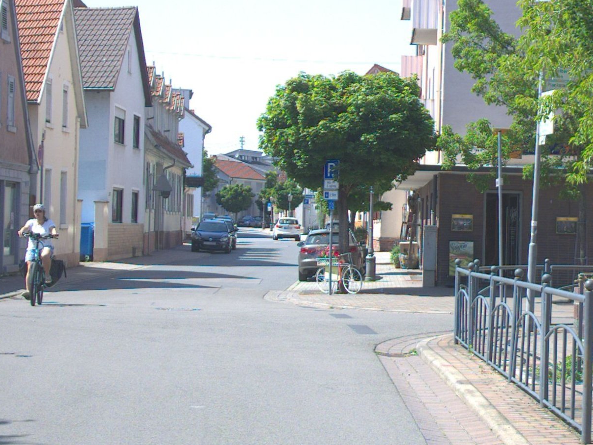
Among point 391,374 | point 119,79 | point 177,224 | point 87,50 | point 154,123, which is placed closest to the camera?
point 391,374

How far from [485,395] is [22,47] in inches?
1150

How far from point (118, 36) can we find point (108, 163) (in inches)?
204

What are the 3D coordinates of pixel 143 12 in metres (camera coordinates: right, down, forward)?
(-5.56, -7.60, 61.43)

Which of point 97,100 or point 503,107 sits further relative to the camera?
point 97,100

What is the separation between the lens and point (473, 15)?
3519cm

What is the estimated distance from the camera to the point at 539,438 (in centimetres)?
1111

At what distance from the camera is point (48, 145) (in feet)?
145

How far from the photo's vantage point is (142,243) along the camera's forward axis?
61817 mm

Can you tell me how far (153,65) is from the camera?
2515 inches

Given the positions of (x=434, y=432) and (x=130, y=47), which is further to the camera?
(x=130, y=47)

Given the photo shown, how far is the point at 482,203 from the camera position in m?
40.3

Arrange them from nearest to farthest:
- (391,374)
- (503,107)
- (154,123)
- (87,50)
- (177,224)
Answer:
(391,374) → (503,107) → (87,50) → (154,123) → (177,224)

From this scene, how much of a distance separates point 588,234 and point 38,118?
14.4m

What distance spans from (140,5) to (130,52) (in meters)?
3.57

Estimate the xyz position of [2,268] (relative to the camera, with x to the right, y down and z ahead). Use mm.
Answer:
(-6882, 1066, 39553)

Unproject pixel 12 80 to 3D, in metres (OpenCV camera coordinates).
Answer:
(-6.75, -3.37, 40.24)

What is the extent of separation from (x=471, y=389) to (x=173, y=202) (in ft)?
204

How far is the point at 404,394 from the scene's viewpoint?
14.7m

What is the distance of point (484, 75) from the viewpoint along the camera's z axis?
40.3 m

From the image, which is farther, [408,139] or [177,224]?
[177,224]

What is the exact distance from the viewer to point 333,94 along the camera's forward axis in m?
37.7

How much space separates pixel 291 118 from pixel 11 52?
7.00 m
